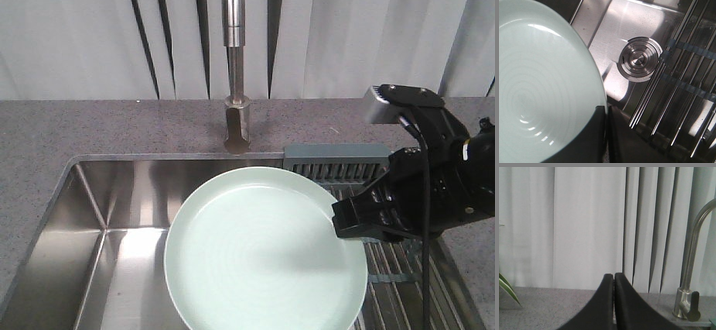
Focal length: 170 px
What is the depth value of the spot at x=642, y=181 in inches? Number only.
23.4
Tell me how far into the scene the blinds @ x=583, y=225 sits, measured from the camera. Use inches. Number only.
24.3
How far do you reckon the worktop @ x=550, y=309 is from the spot at x=570, y=258 in inches? Number only.
7.4
Tell me which of the spot at x=654, y=277 and the spot at x=608, y=303 sits nearer to the lens.
spot at x=608, y=303
What distance separates the spot at x=608, y=303 from the blinds @ x=583, y=225 in inches? Number only.
21.7
